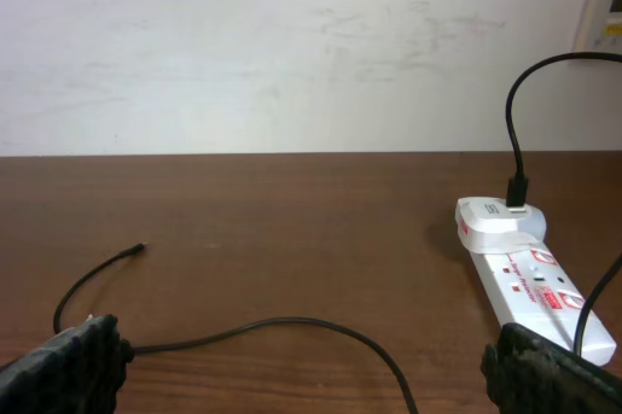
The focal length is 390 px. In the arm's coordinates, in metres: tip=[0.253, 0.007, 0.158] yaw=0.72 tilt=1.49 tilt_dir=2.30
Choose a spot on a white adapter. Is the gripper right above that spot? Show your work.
White adapter: at (535, 297)
Spot straight below the gripper: below the picture
Offset right in the picture ≈ 0.166 m
Offset up in the picture ≈ 0.162 m
Picture right, in the arm's axes = (cos(yaw), sin(yaw)) = (cos(0.72), sin(0.72)) = (0.752, 0.659)
Picture up, in the arm's axes = (-sin(yaw), cos(yaw)) = (-0.659, 0.752)
Move = offset right × picture right + offset up × picture up = 0.166 × (0.752, 0.659) + 0.162 × (-0.659, 0.752) = (0.018, 0.231) m
Target = tip + move = (0.253, 0.007) + (0.018, 0.231) = (0.271, 0.238) m
Distance to move = √(0.018² + 0.231²) = 0.232 m
Lined up (within 0.02 m)? 0.232 ≥ 0.02, so no
